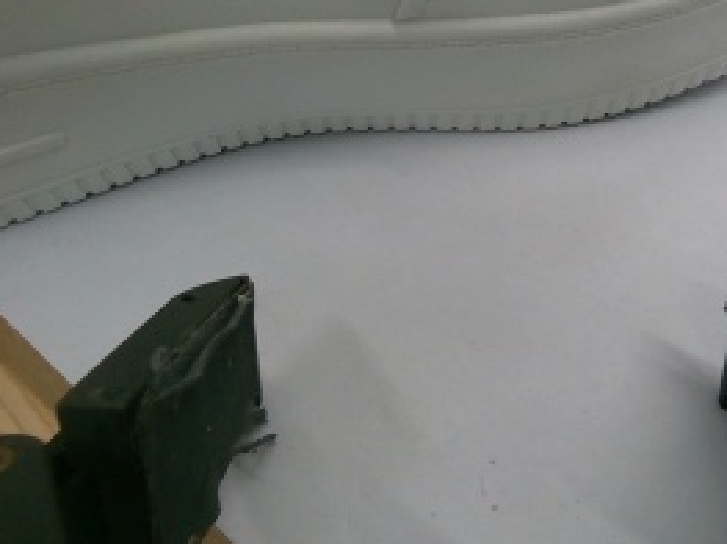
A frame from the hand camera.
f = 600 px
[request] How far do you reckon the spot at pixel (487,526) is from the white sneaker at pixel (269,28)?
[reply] around 0.098 m
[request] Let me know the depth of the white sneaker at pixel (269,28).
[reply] around 0.119 m
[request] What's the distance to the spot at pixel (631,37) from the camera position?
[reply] around 0.124 m
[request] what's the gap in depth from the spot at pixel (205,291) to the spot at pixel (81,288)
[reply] around 0.040 m
